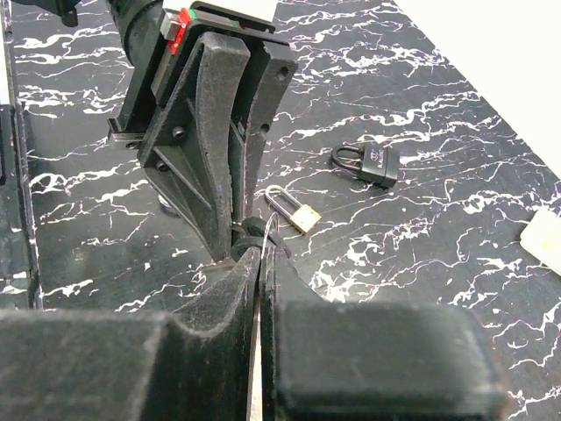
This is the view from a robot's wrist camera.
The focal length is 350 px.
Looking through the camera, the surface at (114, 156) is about 414 mm away.
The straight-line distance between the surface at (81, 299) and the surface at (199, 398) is 330 mm.
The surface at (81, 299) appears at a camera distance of 326 mm.
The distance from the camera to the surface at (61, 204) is 372 mm.
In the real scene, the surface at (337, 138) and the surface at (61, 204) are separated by 354 mm, point to point.
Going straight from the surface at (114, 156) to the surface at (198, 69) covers 304 mm.
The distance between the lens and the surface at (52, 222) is 360 mm.
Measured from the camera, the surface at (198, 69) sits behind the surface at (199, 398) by 105 mm.
